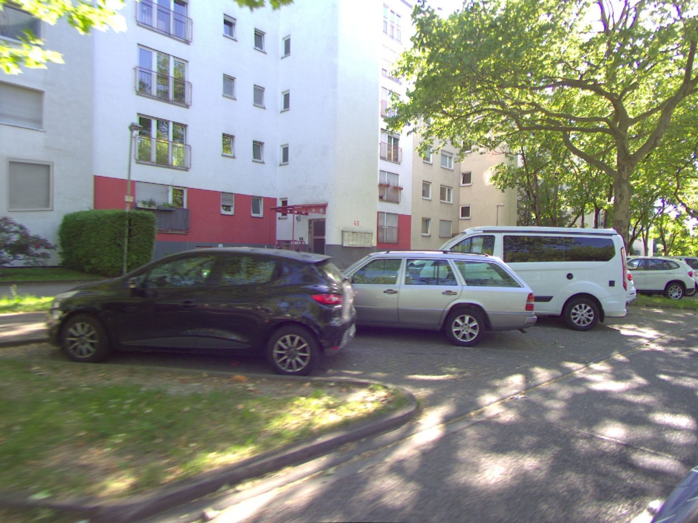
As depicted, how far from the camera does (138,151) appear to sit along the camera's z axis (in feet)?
60.1

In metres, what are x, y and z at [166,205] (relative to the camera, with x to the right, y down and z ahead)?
(-7.86, -2.34, 18.87)

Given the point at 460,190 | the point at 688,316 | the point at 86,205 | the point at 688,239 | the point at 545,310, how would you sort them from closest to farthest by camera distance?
1. the point at 545,310
2. the point at 688,316
3. the point at 86,205
4. the point at 460,190
5. the point at 688,239

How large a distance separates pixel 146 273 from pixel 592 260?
812 cm

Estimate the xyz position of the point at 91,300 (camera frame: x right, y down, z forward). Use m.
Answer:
(-3.09, 0.45, 5.28)

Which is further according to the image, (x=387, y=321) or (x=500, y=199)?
(x=500, y=199)

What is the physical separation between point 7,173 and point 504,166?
26297 millimetres

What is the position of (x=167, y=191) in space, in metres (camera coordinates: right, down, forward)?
(-9.58, -3.58, 23.13)

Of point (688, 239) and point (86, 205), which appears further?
point (688, 239)

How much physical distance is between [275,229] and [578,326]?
14262 mm

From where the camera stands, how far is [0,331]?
6.35 m

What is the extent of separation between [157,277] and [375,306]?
3.31 m

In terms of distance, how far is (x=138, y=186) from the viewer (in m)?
18.3

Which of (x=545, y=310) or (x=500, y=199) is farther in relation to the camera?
(x=500, y=199)

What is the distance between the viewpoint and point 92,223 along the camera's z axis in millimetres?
13153

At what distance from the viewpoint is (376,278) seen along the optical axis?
8.49 meters

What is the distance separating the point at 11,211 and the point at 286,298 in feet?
49.4

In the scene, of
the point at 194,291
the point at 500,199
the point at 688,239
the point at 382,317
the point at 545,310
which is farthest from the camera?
the point at 688,239

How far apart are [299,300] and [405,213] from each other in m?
27.3

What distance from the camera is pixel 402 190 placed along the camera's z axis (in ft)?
102

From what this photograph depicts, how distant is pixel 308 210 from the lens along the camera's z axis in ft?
65.2

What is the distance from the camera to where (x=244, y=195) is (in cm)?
2186

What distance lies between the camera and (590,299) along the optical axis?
31.0 ft
